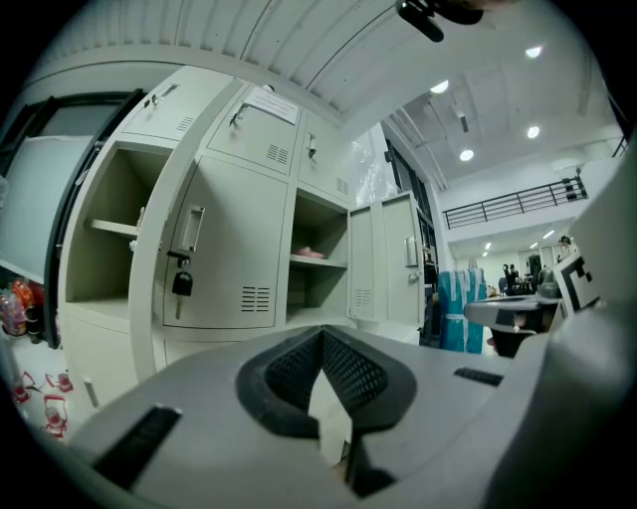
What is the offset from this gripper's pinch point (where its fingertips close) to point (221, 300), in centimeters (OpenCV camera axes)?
(-22.7, 5.3, 18.0)

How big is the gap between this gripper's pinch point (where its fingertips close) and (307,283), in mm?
746

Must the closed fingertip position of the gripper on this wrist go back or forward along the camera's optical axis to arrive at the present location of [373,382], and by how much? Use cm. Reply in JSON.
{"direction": "back", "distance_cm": 5.5}

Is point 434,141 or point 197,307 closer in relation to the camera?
point 197,307

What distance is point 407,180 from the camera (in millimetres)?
3480

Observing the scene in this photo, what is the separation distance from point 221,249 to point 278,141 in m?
0.40

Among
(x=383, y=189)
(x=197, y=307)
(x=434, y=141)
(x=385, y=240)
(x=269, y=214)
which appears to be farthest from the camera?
(x=434, y=141)

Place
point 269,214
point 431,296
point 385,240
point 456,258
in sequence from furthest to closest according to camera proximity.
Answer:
point 456,258, point 431,296, point 385,240, point 269,214

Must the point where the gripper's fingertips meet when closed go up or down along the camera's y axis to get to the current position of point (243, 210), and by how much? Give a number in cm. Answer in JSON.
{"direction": "up", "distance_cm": 16.1}

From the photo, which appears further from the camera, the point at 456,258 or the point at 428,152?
the point at 456,258

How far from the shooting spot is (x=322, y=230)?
0.80 m

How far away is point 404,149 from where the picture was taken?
134.82 inches

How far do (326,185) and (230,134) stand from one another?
0.37 m

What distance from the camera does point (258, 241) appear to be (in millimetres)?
362

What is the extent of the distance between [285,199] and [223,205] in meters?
0.17

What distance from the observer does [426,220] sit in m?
3.57

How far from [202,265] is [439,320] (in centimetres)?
189.1

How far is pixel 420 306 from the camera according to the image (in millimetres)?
362

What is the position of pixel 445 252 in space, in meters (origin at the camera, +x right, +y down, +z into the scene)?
(3.737, -0.023, 3.727)

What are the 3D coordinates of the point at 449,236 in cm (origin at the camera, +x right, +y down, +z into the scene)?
(463.3, -60.1, 440.0)

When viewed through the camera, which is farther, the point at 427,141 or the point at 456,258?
the point at 456,258

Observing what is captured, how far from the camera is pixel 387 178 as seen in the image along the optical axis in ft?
6.37

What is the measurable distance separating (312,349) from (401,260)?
16.71 inches

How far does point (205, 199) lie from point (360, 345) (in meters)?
0.41

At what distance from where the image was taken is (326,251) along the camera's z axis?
748 mm

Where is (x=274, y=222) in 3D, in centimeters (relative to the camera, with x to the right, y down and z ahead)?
(-12.5, -8.4, 39.5)

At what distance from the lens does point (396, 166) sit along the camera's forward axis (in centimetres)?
302.7
